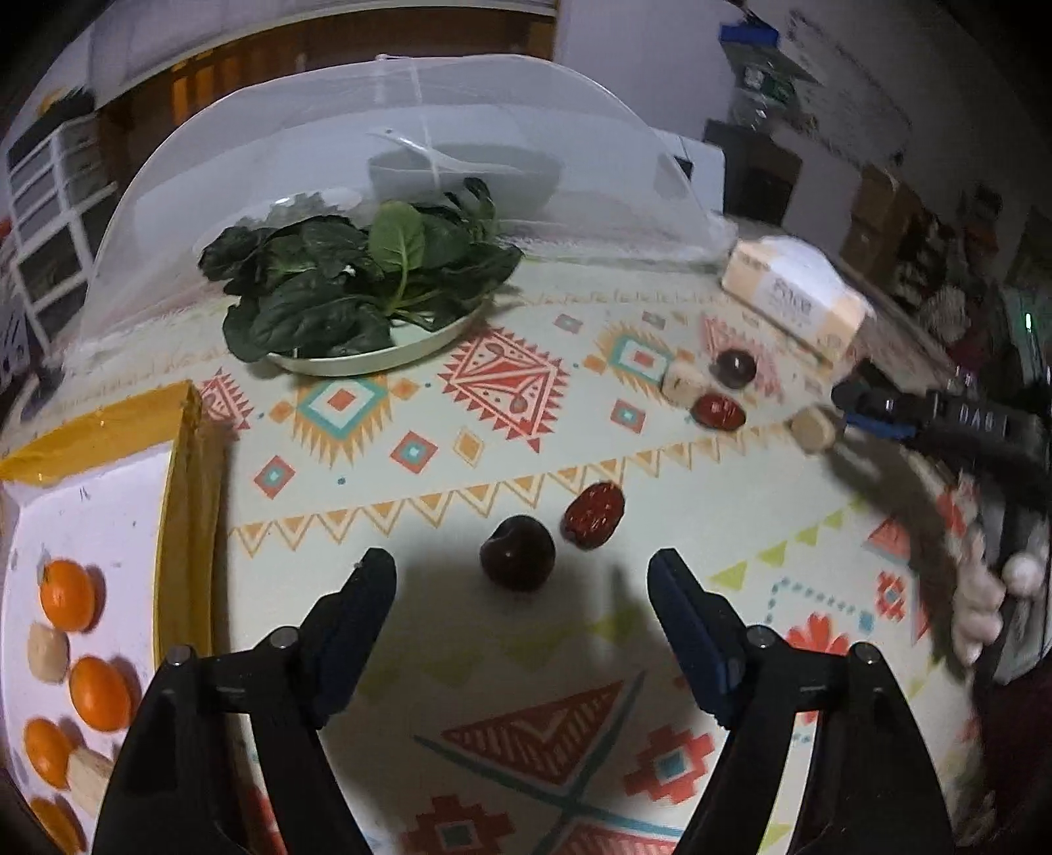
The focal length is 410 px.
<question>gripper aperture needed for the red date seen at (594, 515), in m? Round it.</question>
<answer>0.02</answer>
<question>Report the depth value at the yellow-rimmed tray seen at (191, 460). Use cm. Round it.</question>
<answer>13</answer>
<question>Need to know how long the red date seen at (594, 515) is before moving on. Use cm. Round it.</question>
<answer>3</answer>
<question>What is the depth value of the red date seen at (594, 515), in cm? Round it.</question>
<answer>15</answer>
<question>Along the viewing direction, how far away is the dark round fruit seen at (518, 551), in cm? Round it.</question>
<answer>14</answer>
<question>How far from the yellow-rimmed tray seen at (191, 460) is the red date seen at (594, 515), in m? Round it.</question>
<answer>0.17</answer>
